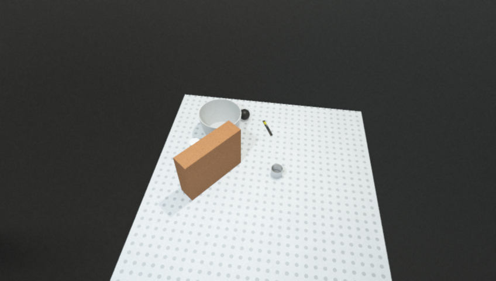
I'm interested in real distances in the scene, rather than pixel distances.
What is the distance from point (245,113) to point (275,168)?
about 0.242 metres
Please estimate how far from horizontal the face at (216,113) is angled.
about 76 deg
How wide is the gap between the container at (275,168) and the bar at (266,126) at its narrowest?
about 0.143 metres
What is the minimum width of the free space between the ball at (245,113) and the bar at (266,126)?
about 0.050 metres
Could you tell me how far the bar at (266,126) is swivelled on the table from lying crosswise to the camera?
about 70 deg
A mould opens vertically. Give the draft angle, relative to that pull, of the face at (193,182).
about 0 deg
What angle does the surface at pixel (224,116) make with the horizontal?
about 73 deg
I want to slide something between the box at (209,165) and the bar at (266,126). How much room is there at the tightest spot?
about 0.156 metres
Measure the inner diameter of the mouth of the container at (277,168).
about 0.033 metres
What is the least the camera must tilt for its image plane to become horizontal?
about 41 deg
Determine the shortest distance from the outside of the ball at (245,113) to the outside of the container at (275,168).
about 0.229 metres
